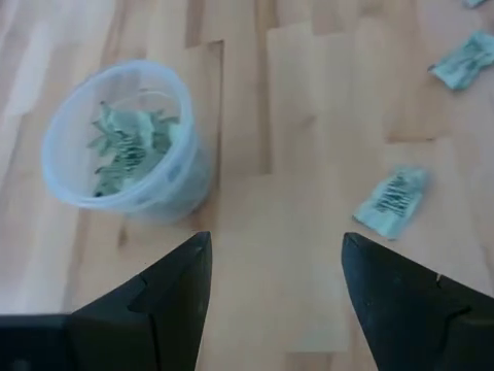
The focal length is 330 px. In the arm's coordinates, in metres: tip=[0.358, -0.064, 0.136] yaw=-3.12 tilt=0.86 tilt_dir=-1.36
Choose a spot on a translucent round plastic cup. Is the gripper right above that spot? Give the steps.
Translucent round plastic cup: pixel (138, 86)
Spot straight below the gripper: (304, 307)
Error right in the image ≈ -0.099 m
Error up in the image ≈ 0.137 m
Image right, in the arm's axes = (cos(yaw), sin(yaw)) = (cos(-3.12), sin(-3.12)) = (-1.000, -0.022)
Image up, in the arm's axes = (-sin(yaw), cos(yaw)) = (0.022, -1.000)
Move = error right × image right + error up × image up = -0.099 × (-1.000, -0.022) + 0.137 × (0.022, -1.000) = (0.102, -0.135) m
Target = tip + move = (0.358, -0.064) + (0.102, -0.135) = (0.460, -0.199) m
Distance to move = √(0.102² + (-0.135)²) = 0.169 m
Lined up (within 0.02 m)? 0.169 ≥ 0.02, so no
